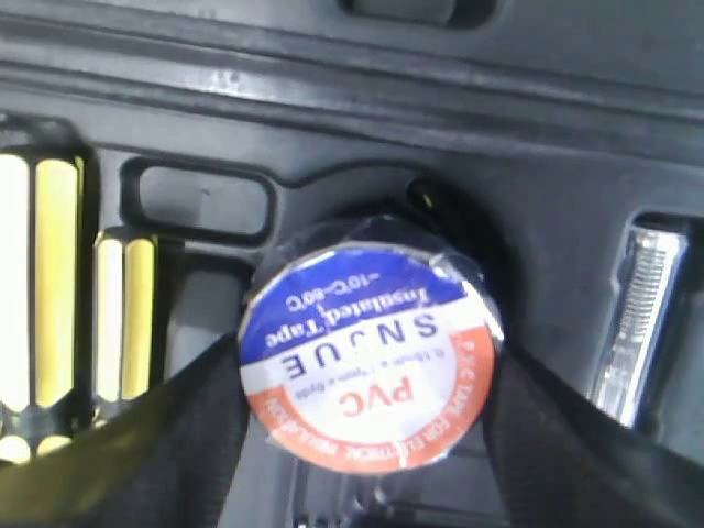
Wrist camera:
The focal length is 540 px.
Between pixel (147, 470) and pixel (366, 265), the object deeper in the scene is pixel (366, 265).
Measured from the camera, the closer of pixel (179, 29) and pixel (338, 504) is pixel (179, 29).
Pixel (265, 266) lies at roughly 11.4 cm from the camera.
